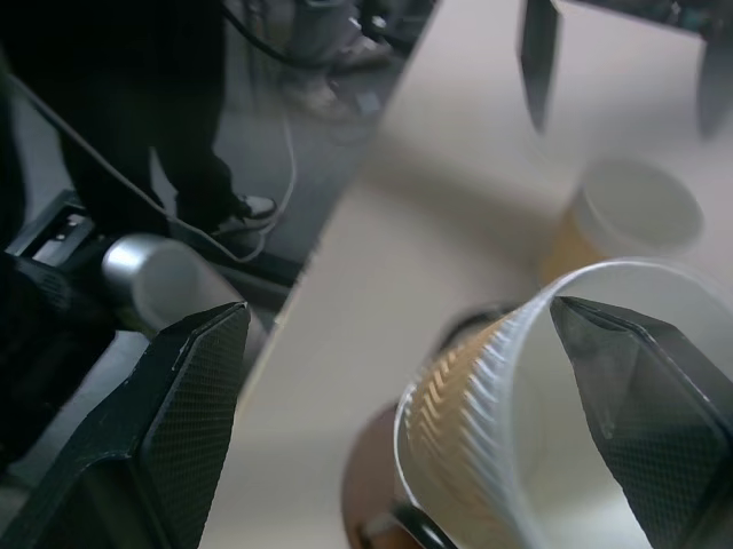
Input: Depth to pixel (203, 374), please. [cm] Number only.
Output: 7.5
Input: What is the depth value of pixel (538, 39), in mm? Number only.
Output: 201
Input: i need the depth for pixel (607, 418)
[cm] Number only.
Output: 8.1
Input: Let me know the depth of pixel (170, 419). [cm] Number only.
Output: 6.2
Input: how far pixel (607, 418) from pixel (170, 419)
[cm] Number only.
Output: 7.3
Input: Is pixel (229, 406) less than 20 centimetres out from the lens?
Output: yes
